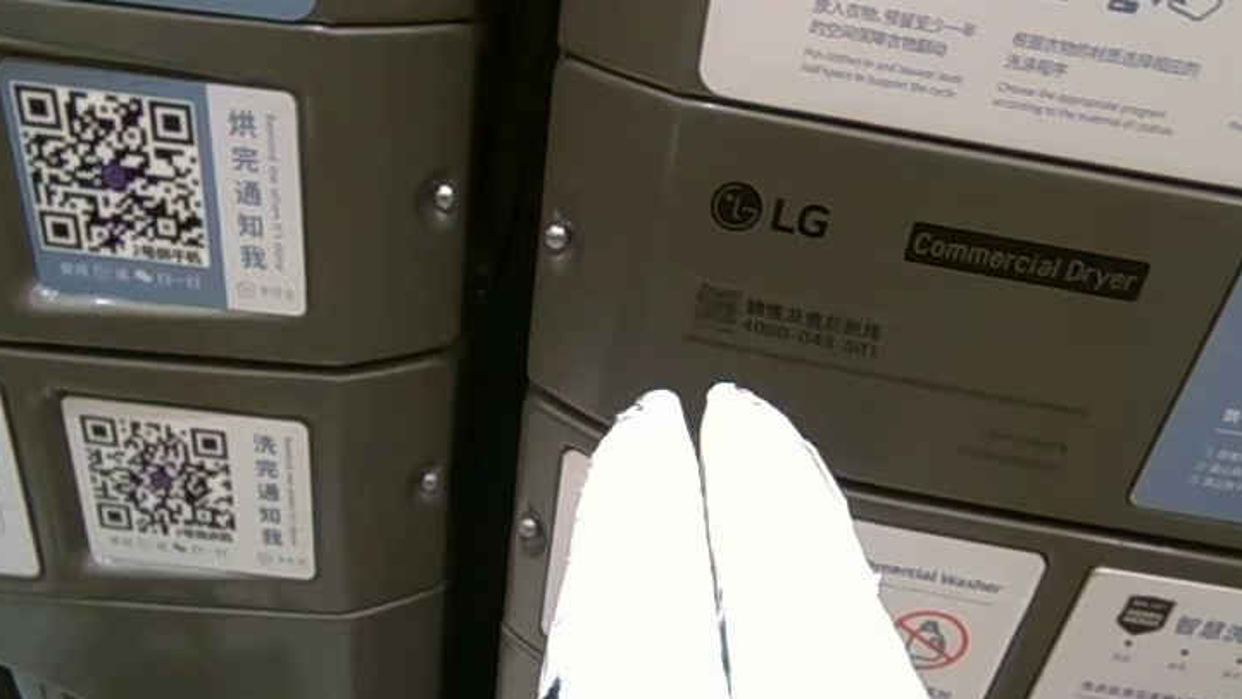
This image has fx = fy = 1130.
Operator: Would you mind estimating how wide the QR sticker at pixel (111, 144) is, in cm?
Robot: roughly 6.3 cm
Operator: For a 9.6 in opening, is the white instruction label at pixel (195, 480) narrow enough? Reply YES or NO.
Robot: YES
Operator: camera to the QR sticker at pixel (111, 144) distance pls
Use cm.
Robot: Roughly 38.4 cm from the viewpoint.
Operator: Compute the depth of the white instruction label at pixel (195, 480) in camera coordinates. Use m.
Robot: Approximately 0.472 m.
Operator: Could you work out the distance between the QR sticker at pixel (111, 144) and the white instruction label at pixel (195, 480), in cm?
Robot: I'd say 14.5 cm.
